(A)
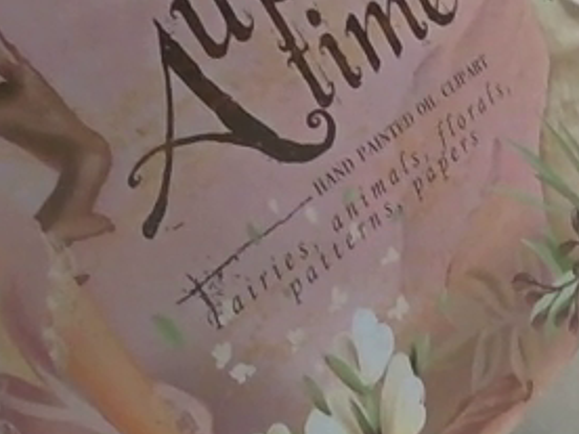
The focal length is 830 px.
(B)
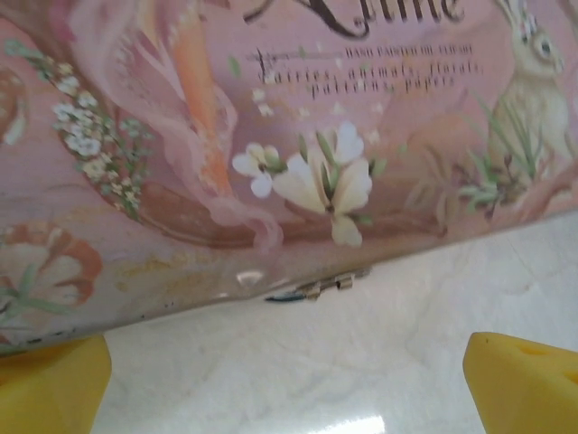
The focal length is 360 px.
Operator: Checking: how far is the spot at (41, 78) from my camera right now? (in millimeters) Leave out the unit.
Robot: 69
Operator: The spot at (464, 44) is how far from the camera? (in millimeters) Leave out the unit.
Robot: 110
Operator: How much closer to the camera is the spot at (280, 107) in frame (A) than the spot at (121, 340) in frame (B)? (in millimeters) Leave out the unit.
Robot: 22
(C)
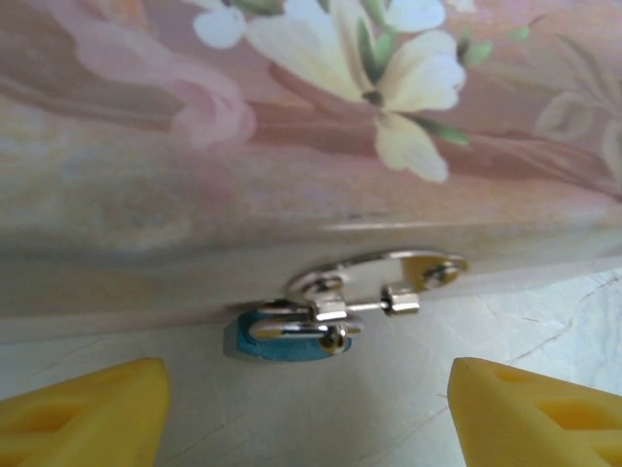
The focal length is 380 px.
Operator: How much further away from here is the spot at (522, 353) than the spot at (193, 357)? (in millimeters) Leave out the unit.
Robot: 29
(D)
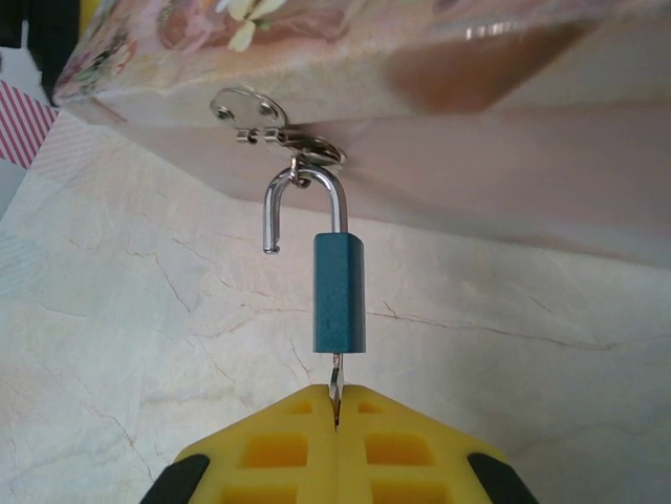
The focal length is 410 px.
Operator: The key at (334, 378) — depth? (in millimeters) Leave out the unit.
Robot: 88
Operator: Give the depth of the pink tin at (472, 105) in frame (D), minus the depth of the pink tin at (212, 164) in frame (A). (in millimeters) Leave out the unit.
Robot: -54
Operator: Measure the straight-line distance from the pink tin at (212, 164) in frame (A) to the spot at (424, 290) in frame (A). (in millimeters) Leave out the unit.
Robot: 43
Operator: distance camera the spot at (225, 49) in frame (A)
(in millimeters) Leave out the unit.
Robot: 121
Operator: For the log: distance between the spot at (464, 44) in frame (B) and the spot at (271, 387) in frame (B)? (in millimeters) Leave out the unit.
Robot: 156
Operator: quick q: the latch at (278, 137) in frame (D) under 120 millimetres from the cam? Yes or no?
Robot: yes
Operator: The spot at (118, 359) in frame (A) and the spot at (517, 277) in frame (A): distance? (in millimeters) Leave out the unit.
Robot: 76
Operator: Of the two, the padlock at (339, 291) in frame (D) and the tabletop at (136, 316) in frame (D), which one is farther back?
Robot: tabletop
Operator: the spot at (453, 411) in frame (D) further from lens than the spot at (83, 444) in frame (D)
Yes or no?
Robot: no
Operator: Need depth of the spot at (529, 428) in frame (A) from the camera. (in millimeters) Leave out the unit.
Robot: 267
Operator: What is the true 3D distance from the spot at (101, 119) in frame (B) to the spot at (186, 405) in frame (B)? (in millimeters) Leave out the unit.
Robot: 128
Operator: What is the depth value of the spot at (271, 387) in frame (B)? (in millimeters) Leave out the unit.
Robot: 163
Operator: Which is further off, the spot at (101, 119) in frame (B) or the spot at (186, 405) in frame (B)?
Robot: spot at (186, 405) in frame (B)
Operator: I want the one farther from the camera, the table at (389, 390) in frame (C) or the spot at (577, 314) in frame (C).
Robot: spot at (577, 314) in frame (C)
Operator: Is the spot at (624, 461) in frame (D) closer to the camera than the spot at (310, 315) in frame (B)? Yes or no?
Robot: yes
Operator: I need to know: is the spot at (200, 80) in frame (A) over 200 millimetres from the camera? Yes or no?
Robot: no
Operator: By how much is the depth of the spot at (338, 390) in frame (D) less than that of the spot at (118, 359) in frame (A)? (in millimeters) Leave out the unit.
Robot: 22
